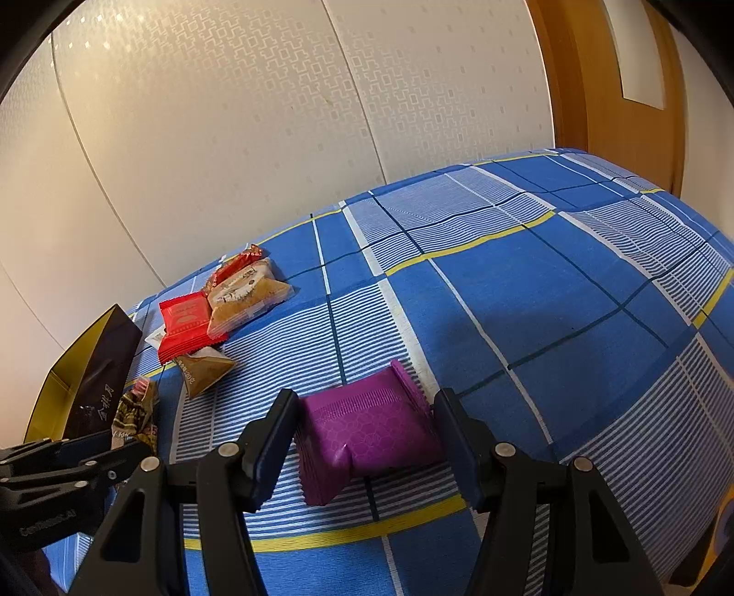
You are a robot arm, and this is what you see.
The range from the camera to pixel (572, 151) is 304 mm.
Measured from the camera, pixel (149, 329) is 278 mm away.
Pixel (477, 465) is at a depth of 67 mm.
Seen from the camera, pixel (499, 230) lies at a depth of 202 mm.
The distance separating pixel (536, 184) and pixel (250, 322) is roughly 321 mm.
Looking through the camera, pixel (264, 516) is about 106 mm away.
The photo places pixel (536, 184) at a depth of 242 mm.
